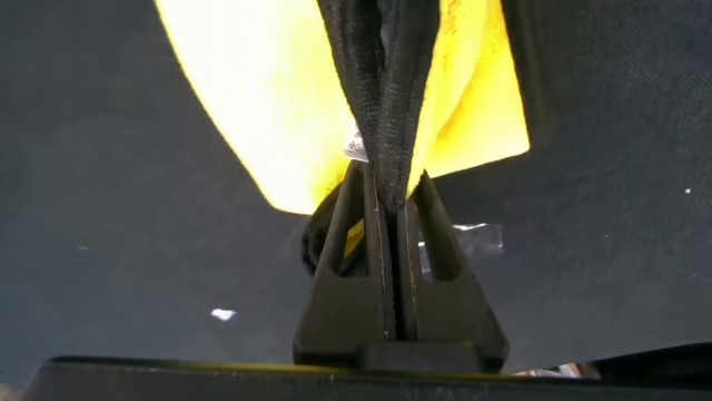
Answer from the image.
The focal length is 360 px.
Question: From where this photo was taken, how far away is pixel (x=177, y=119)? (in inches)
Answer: 7.7 inches

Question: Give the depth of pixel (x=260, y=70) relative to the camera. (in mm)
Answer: 177 millimeters

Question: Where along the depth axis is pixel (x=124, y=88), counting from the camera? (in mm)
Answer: 190 millimeters

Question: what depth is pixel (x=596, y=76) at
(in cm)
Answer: 17.0 centimeters

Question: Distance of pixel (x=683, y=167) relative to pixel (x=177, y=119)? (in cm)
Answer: 27.3 centimeters

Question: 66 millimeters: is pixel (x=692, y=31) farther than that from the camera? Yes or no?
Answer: Yes

